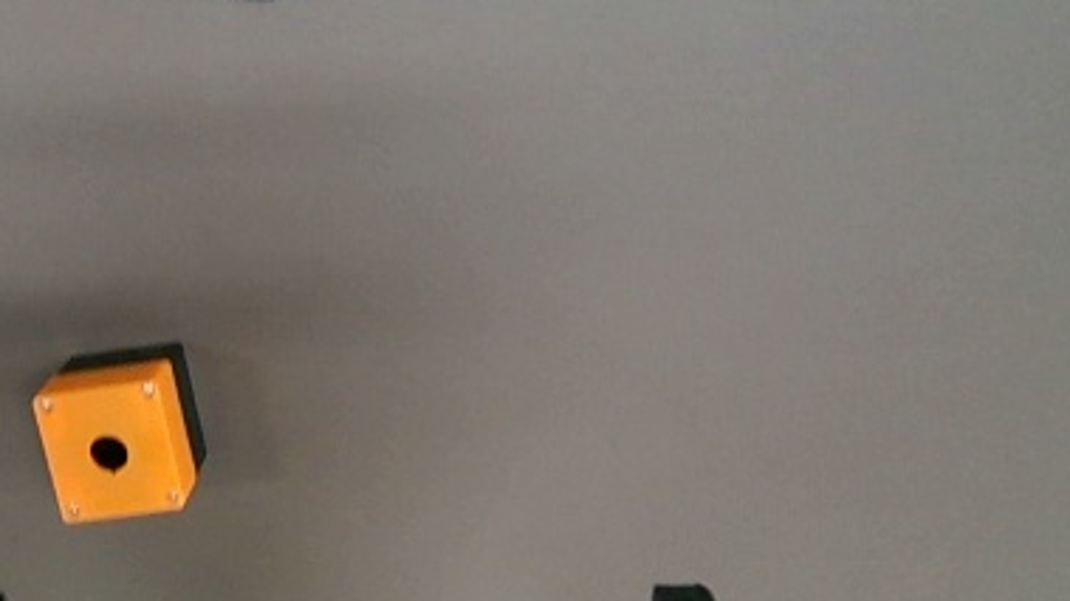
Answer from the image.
[request] Measure the width of the small orange box at pixel (119, 410) from the image.
(A) 1.9 inches
(B) 3.3 inches
[reply] (B) 3.3 inches
